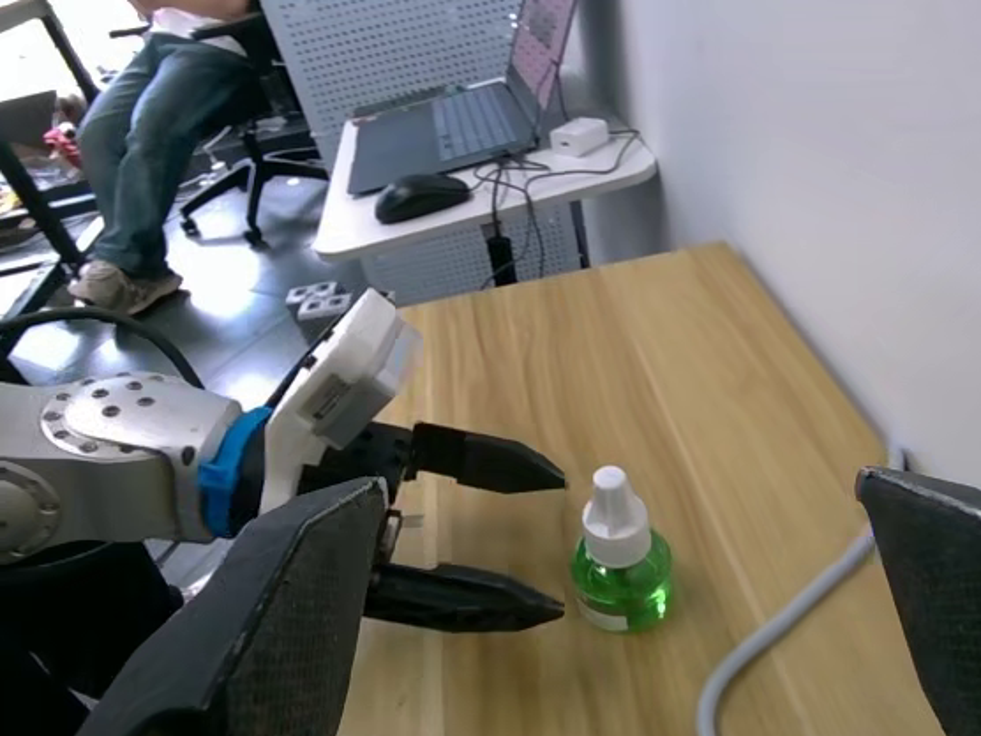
[request] Could a parallel gripper set to 2cm close around the bottle? True or false?
[reply] false
[request] Jaw opening for the white cap?
[reply] ~2.6cm
[request] How far does the bottle lie from the point of view of this shot?
[reply] ~28.0cm
[request] If you stretched a string from the white cap at (x=618, y=525) straight to the bottle at (x=621, y=563), how long would it be?
[reply] ~2.0cm
